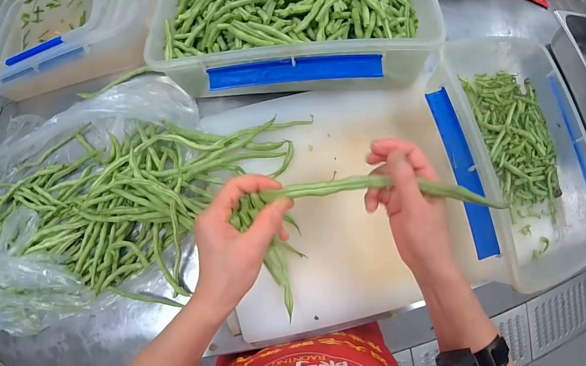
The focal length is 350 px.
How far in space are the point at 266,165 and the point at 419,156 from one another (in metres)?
0.249

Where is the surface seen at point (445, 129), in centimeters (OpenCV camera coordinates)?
(20.5, -7.6, 43.0)

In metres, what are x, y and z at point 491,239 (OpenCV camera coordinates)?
(0.253, 0.066, 0.384)

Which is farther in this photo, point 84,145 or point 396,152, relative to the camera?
point 84,145

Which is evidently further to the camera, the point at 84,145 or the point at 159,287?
the point at 84,145

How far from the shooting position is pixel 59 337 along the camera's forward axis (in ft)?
1.543

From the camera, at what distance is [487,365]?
27.5 cm

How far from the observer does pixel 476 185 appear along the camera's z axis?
0.410 m

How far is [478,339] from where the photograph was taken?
28.3cm

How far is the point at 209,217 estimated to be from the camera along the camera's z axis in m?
0.272

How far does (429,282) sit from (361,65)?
11.35 inches

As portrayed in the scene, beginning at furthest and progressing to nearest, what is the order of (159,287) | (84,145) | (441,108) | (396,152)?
1. (84,145)
2. (159,287)
3. (441,108)
4. (396,152)

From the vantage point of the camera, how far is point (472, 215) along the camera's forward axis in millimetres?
404

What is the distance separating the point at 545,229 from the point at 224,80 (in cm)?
56.8

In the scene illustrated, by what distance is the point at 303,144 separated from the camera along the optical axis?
51.2 cm

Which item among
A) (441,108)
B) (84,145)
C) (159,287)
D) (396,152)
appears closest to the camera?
(396,152)

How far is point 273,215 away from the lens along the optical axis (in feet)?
0.931

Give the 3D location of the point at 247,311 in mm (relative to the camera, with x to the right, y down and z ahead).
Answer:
(-65, 182, 466)

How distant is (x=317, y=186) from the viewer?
0.313m

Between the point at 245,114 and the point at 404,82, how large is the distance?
0.251m

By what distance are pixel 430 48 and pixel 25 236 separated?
713 mm

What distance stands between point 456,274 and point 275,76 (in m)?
0.334
